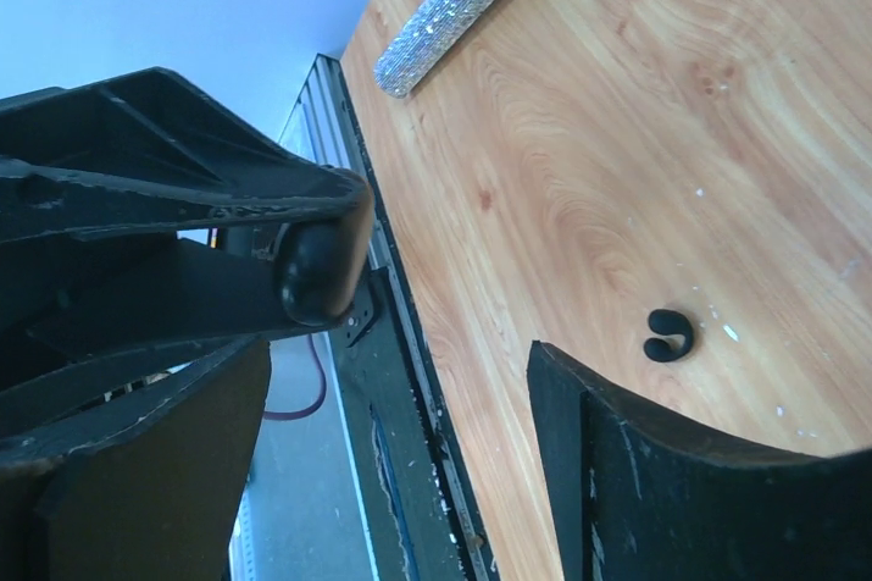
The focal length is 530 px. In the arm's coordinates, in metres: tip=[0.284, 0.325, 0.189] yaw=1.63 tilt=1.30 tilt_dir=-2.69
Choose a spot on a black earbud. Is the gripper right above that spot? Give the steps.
Black earbud: at (668, 324)
Spot straight below the gripper: (704, 368)
Gap right in the picture ≈ -0.010 m
Gap up in the picture ≈ 0.022 m
Picture right, in the arm's axes = (cos(yaw), sin(yaw)) = (cos(1.63), sin(1.63)) = (-0.059, 0.998)
Picture up, in the arm's axes = (-sin(yaw), cos(yaw)) = (-0.998, -0.059)
Move = gap right × picture right + gap up × picture up = -0.010 × (-0.059, 0.998) + 0.022 × (-0.998, -0.059) = (-0.021, -0.011) m
Goal = tip + move = (0.284, 0.325) + (-0.021, -0.011) = (0.263, 0.314) m
Length of the move = √((-0.021)² + (-0.011)²) = 0.024 m
Lined up (within 0.02 m)? 0.024 ≥ 0.02, so no
